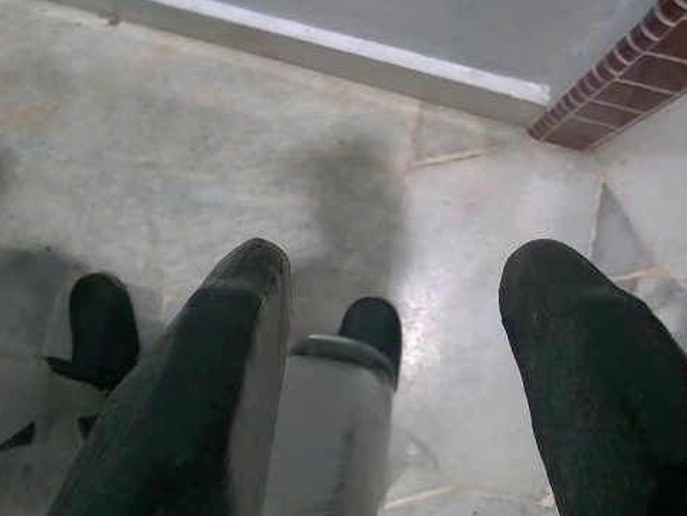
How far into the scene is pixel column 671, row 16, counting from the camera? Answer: About 34.1 cm
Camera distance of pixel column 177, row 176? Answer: About 67.2 cm
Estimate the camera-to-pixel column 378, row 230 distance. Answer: About 65.7 cm
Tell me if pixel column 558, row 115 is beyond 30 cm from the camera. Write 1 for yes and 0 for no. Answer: 1
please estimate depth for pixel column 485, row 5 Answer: About 43.4 cm
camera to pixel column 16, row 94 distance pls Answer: About 68.8 cm
